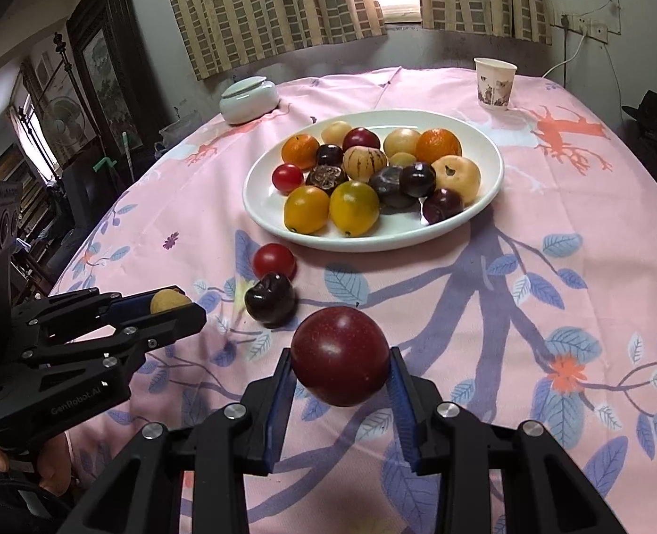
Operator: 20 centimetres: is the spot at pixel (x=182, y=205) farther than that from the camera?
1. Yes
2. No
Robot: 1.
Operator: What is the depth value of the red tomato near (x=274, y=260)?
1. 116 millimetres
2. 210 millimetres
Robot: 2.
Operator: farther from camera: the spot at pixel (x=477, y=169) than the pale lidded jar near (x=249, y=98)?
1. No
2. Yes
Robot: 1.
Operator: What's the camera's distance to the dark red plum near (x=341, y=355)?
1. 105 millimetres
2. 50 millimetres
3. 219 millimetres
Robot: 1.
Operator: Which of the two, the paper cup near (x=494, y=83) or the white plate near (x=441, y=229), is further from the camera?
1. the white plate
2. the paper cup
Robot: 2.
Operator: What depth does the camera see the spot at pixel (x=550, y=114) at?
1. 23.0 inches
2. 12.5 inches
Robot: 2.
